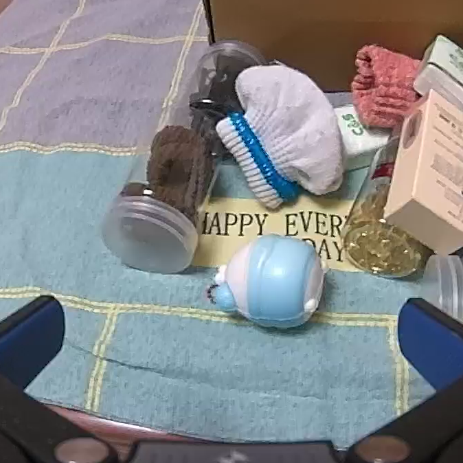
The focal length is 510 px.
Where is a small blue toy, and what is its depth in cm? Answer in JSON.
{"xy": [273, 288], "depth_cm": 23.0}
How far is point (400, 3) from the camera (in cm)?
31.7
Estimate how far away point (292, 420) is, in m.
0.22
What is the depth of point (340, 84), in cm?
37.7
